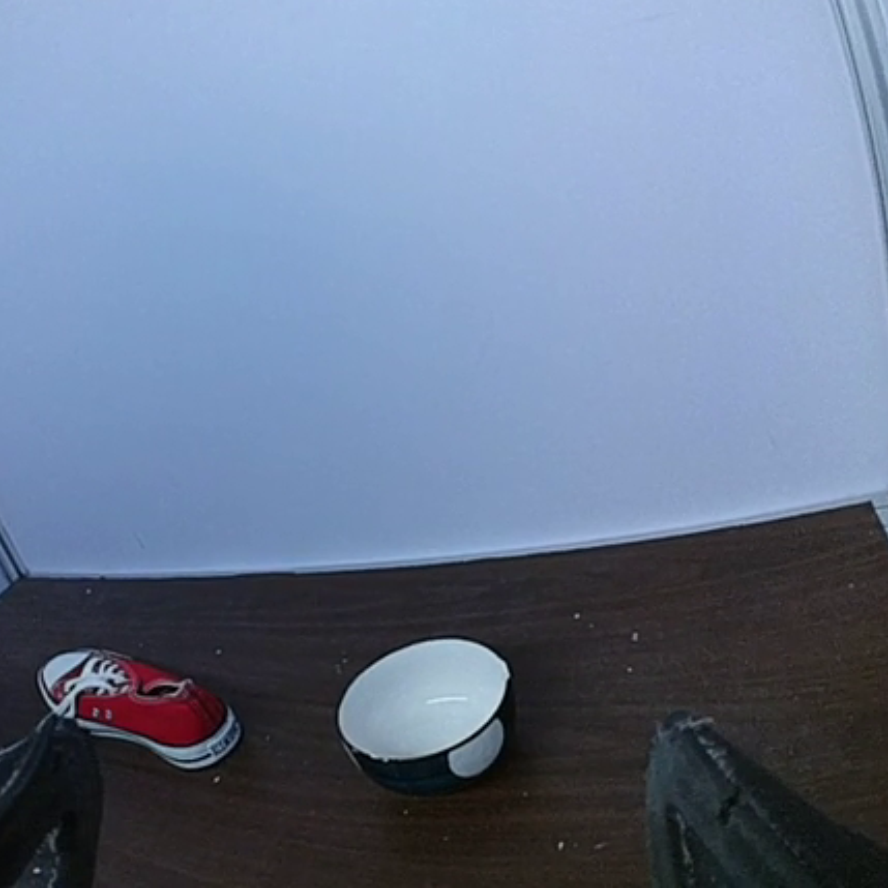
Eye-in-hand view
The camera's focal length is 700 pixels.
Q: Tell me the along-axis distance from the gripper's tips to the dark blue bowl @ (427, 713). [inches] Answer in JSON.
A: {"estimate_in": 10.0}
Q: Which way should I jog the tool to line it up with the dark blue bowl @ (427, 713), left or right? Answer in JSON.
A: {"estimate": "right"}
